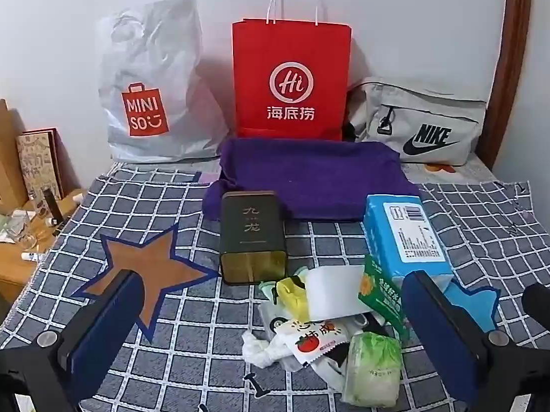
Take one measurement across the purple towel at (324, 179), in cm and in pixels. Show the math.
Actual size ≈ 34.3 cm
Endpoints: (219, 178), (408, 181)
Size in pixels = √((408 − 219)² + (181 − 178)²) = 189 px
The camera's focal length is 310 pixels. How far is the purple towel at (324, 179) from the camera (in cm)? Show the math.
Distance = focal length × actual size ÷ size in pixels = 310 × 34.3 ÷ 189 = 56.3 cm
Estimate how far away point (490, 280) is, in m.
0.351
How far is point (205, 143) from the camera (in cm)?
60.0
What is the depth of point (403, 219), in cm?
39.9
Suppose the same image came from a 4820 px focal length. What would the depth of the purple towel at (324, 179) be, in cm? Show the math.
Distance = focal length × actual size ÷ size in pixels = 4820 × 34.3 ÷ 189 = 874.7 cm
